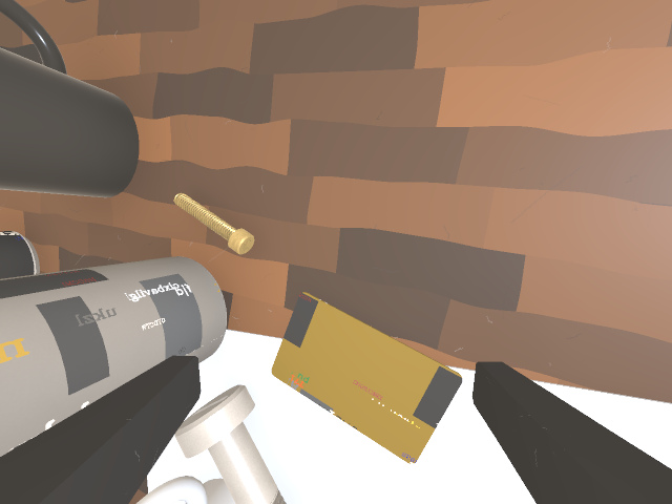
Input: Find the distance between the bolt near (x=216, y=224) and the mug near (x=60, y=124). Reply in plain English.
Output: 88 mm
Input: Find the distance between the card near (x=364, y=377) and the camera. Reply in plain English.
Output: Looks like 135 mm.
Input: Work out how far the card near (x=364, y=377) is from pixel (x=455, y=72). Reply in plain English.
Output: I get 142 mm.
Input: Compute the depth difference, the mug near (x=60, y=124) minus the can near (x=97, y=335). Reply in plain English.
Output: By about 38 mm.
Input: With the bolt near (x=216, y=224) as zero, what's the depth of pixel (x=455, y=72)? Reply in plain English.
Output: Around -35 mm, I think.
